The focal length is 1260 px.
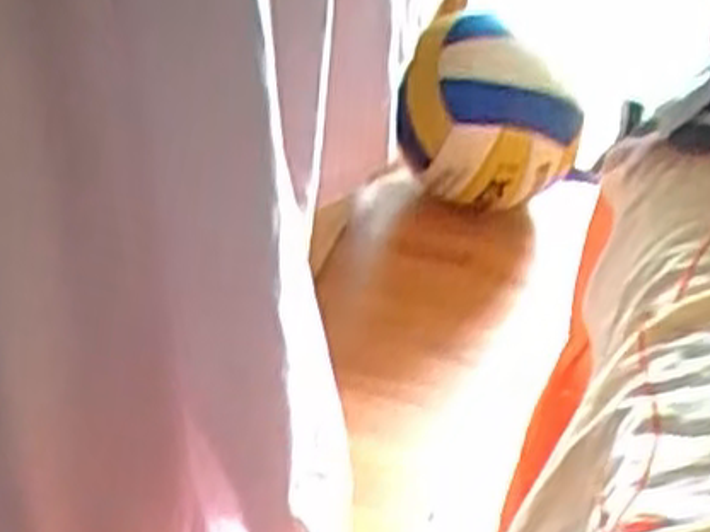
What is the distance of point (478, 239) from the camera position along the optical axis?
1.254 m

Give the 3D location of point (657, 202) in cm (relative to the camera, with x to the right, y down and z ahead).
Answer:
(16.2, -3.4, 66.5)

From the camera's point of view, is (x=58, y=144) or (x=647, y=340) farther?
(x=647, y=340)

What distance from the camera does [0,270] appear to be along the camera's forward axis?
52.7 cm

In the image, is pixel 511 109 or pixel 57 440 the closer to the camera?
pixel 57 440

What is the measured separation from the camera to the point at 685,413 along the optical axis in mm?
535

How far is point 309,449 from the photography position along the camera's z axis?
2.085ft

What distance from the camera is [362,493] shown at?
3.231ft

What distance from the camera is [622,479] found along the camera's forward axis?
0.520m

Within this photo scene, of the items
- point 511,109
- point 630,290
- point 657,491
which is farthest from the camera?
point 511,109

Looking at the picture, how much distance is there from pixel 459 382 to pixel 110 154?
61.2cm

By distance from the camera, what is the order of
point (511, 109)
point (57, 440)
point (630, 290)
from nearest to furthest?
point (57, 440), point (630, 290), point (511, 109)

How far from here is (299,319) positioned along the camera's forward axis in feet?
2.021

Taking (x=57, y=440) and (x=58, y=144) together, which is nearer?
(x=58, y=144)

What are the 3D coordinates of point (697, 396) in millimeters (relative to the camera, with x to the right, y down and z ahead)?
(150, 57, 541)

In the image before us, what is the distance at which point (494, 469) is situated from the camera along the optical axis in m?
1.006

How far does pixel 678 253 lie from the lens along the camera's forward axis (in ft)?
2.069

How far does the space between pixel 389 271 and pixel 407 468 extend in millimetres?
249

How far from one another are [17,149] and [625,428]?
27.6 cm

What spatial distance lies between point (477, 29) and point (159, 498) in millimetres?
725

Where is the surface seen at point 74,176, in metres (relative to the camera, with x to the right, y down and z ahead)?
(-0.110, -0.035, 0.510)

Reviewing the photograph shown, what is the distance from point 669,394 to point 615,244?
0.553ft

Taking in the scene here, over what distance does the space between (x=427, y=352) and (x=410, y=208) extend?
17.5 cm
